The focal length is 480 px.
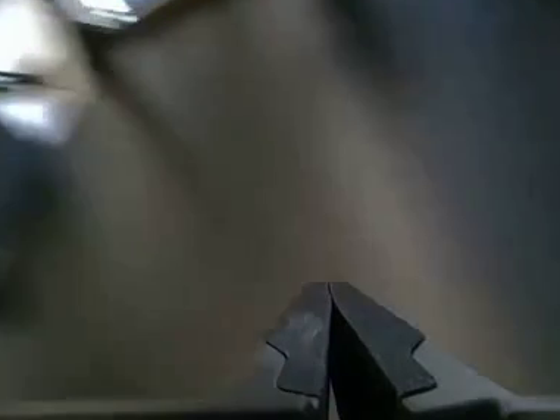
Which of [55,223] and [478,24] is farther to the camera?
[55,223]

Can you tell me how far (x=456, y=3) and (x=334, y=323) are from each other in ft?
1.151

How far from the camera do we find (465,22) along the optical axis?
339 mm

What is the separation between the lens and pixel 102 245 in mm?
359

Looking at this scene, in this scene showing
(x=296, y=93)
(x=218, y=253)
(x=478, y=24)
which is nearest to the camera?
(x=218, y=253)

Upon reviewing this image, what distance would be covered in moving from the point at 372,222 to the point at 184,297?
0.389 feet

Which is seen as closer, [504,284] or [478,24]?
[504,284]

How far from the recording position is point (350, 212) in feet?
0.875

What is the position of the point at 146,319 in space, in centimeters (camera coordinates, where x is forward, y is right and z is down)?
(28.7, -8.0, 6.6)

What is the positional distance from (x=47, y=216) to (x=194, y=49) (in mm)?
245

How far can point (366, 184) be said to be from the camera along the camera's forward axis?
0.904 feet

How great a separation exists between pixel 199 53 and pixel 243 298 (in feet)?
1.165

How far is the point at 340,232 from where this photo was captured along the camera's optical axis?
0.260m

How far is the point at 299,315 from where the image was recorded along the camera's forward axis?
3.41 inches

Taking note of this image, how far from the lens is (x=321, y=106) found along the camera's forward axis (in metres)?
0.349

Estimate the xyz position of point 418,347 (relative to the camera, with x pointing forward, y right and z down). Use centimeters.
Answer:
(7.2, 2.1, 2.1)

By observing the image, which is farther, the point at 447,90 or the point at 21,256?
the point at 21,256

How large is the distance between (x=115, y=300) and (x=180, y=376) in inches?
3.45

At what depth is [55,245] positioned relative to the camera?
0.392 m

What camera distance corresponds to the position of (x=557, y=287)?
0.623 ft

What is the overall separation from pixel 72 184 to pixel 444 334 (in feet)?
1.233

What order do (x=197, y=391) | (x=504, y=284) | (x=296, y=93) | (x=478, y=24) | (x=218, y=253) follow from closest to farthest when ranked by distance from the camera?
(x=504, y=284), (x=197, y=391), (x=218, y=253), (x=478, y=24), (x=296, y=93)

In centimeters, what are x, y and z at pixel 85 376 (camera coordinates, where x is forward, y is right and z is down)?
(28.0, -11.4, 9.8)
